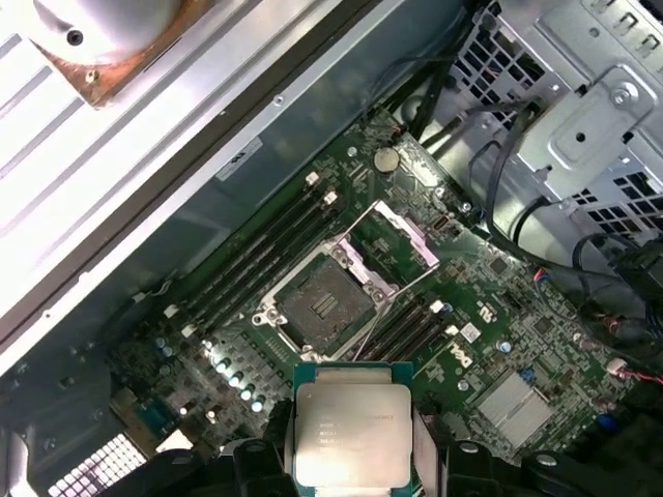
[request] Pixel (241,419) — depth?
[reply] roughly 323 mm
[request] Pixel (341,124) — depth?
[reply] roughly 315 mm
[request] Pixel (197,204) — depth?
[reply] roughly 224 mm
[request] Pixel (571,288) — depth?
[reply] roughly 337 mm
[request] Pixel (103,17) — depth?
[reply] roughly 310 mm
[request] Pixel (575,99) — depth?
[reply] roughly 247 mm
